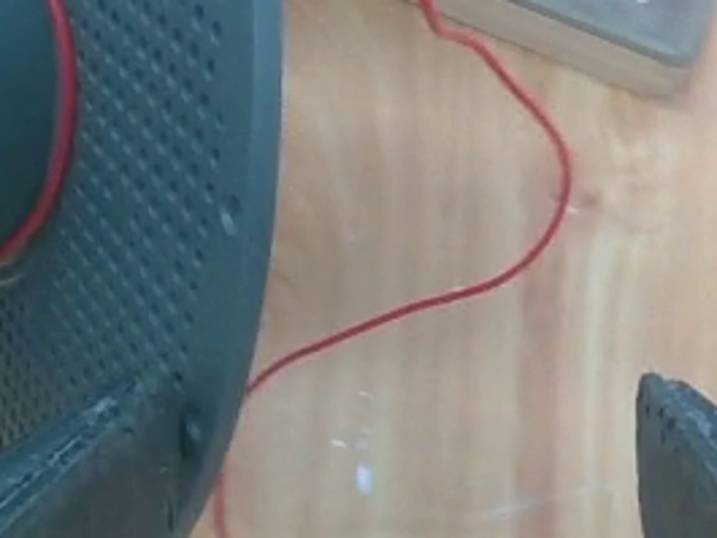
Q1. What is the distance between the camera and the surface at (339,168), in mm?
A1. 397 mm

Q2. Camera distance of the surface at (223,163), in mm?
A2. 135 mm

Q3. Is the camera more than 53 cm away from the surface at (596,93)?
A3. nope

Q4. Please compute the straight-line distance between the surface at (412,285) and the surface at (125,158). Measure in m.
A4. 0.233 m

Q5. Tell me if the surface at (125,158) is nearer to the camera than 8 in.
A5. yep

